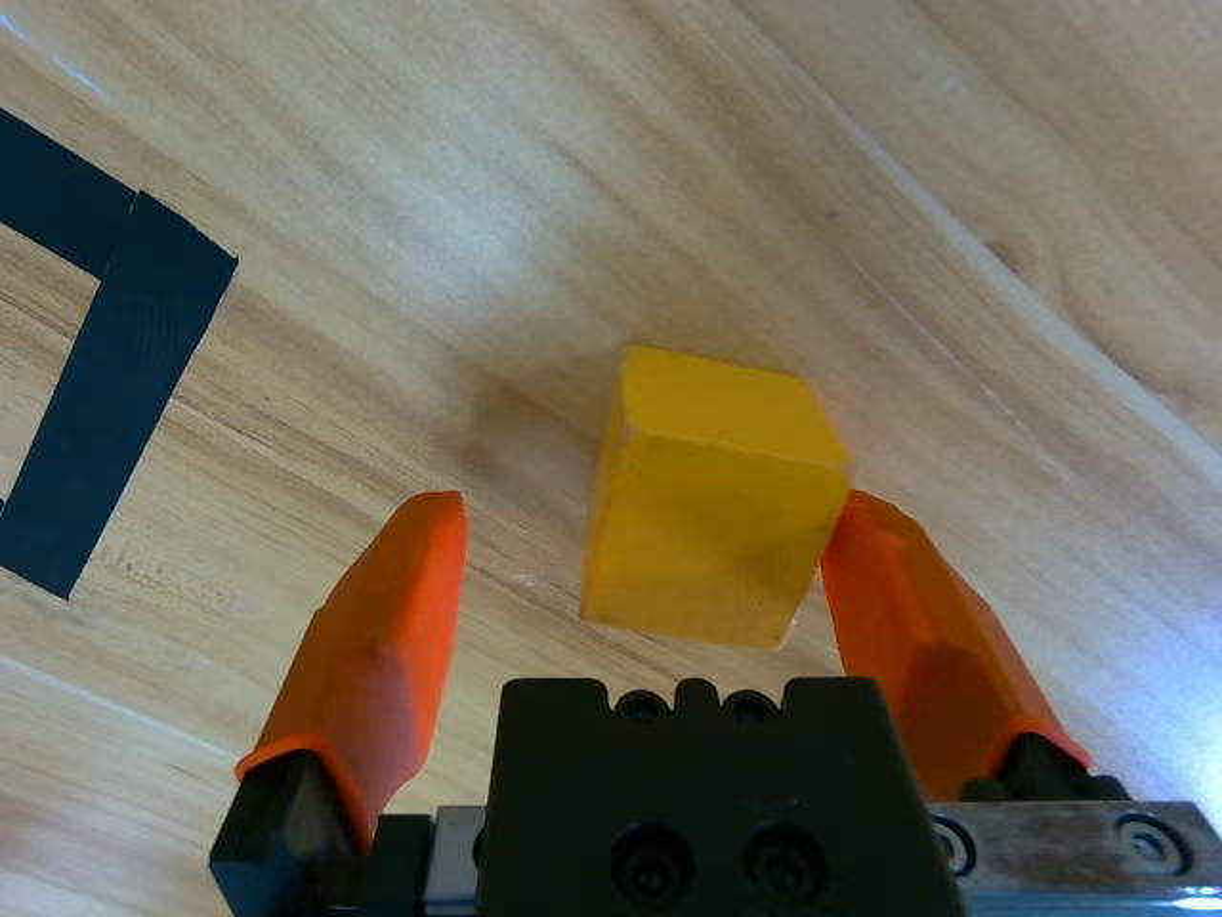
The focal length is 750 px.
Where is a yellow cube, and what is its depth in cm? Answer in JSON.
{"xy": [722, 463], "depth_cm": 11.7}
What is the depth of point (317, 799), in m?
0.085
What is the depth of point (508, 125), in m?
0.130
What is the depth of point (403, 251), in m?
0.141
